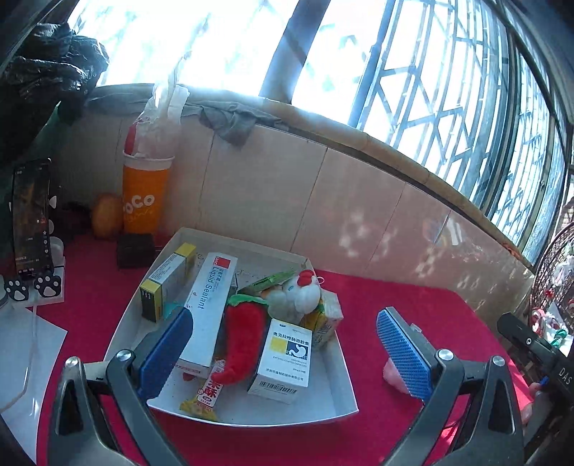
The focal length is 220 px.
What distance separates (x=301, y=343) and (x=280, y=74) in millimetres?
524

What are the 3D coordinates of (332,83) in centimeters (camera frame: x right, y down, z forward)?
(12.4, -41.1, 45.4)

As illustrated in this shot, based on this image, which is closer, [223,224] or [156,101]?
[156,101]

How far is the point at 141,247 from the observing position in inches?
11.52

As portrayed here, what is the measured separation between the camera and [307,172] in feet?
1.281

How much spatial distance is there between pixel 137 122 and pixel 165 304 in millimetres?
252

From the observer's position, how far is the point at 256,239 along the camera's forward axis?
440 mm

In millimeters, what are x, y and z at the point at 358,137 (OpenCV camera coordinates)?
(152, -216, 398)

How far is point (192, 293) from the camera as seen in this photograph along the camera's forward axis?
0.227 meters

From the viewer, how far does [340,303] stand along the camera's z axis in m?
0.405

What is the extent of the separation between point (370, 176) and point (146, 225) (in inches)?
16.66

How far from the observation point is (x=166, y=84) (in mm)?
204

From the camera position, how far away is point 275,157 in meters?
0.371

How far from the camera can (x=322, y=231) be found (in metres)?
0.451

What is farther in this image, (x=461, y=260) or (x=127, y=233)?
(x=461, y=260)

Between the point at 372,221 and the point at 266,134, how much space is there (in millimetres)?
285

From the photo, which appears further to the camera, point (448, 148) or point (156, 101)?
point (448, 148)

